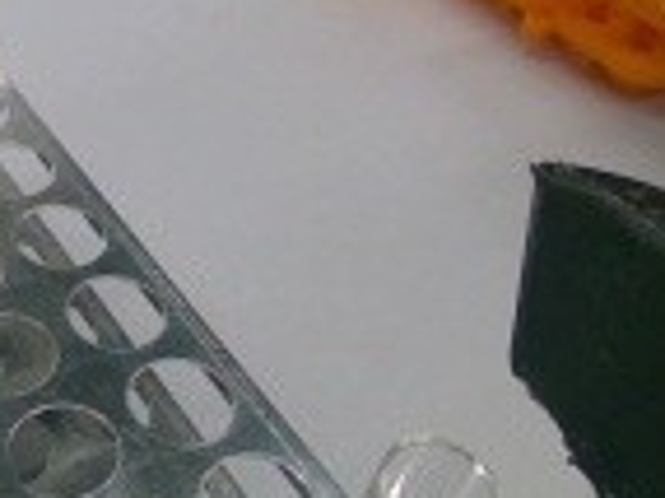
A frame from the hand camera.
Q1. Estimate the extra distance from the camera to the spot at (160, 100) compared with the spot at (444, 365). Roughly is fine.
A1. 7cm

Q2. Let me know the depth of the spot at (20, 416). Roughly is fine.
A2. 17cm

Q3. Please compute the straight-line distance between the spot at (444, 365) and the spot at (160, 100). Roughly is fine.
A3. 14cm

Q4. What is the depth value of the spot at (295, 337)? Roughly is fine.
A4. 30cm

Q5. How far into the scene is the spot at (127, 486), counting from the camera? Roughly is fine.
A5. 16cm

Q6. Which one's further back, the spot at (20, 486) or the spot at (267, 48)?
A6. the spot at (267, 48)

